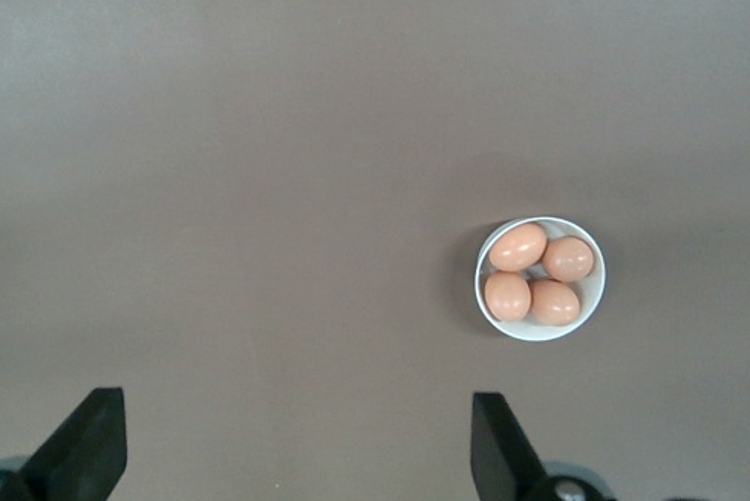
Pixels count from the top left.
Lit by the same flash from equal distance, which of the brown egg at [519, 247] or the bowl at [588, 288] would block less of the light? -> the brown egg
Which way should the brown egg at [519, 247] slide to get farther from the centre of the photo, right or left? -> right
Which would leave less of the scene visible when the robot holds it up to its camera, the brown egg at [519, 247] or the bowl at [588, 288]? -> the bowl
